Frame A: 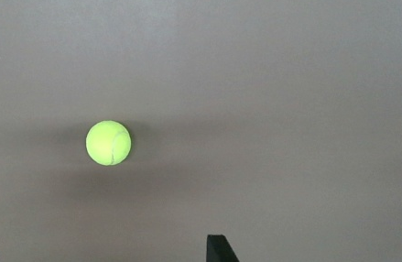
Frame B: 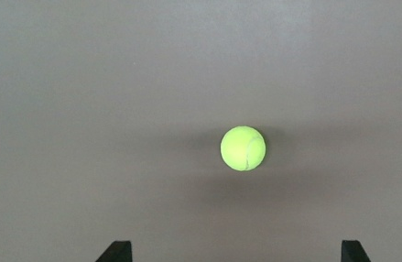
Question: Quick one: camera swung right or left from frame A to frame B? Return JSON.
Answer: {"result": "left"}

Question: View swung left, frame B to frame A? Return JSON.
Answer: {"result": "no"}

